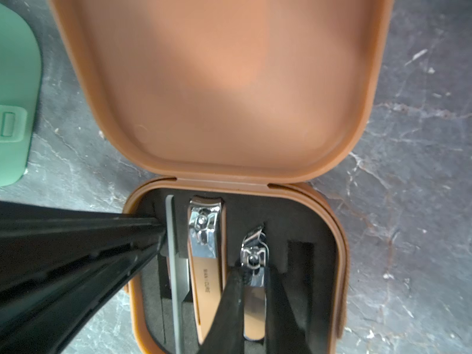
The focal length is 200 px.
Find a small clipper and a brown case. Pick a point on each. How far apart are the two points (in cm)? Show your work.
Small clipper: pixel (206, 220), depth ≈ 9.7 cm
Brown case: pixel (229, 90), depth ≈ 8.7 cm
Offset in the image plane ≈ 5.7 cm
Depth offset = 9.7 - 8.7 = 1.0 cm
Total distance = √(offset in the image plane² + depth offset²) = √(5.7² + 1.0²) = 5.8 cm
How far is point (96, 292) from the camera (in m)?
0.078
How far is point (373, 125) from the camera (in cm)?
8.9
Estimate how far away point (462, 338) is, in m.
0.096
